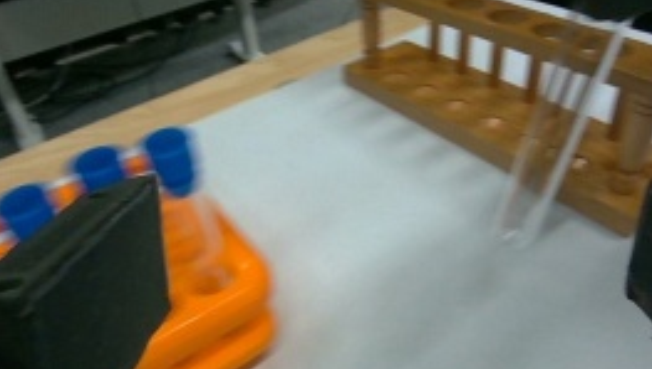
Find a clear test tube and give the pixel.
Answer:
(561,134)

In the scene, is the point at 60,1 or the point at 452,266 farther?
the point at 60,1

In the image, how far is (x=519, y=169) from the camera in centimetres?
30.4

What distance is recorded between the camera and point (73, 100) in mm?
1814

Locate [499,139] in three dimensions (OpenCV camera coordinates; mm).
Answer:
(105, -27, 322)

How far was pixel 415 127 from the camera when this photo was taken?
14.54 inches

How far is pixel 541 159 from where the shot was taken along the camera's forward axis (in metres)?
0.30

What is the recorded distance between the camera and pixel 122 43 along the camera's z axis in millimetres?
2126

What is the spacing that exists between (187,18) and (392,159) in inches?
81.22

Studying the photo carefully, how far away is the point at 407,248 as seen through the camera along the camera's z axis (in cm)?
28.1

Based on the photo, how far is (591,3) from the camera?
11.9 centimetres

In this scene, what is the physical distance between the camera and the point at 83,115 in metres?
1.73

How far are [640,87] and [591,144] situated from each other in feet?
0.27

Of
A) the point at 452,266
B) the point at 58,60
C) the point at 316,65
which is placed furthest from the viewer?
the point at 58,60

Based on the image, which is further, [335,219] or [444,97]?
[444,97]

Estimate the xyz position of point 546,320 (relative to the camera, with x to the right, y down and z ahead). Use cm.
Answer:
(9.9, 6.1, 23.7)

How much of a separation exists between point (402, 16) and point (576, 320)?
0.41 m

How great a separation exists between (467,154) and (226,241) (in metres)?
0.18

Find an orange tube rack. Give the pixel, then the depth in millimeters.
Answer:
(207, 295), 206 millimeters
